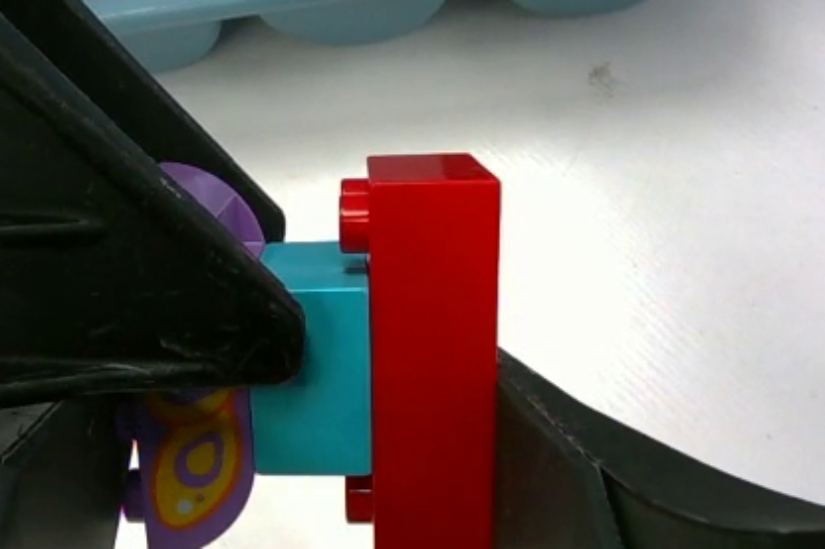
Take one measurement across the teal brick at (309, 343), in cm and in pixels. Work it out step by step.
True size ≈ 4.0 cm
Opposite edges: (308, 242), (312, 474)
Apparent size = sqrt((312 - 308)^2 + (474 - 242)^2) = 232 px
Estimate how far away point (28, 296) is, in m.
0.11
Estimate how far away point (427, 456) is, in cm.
12.3
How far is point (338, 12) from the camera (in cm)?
39.1
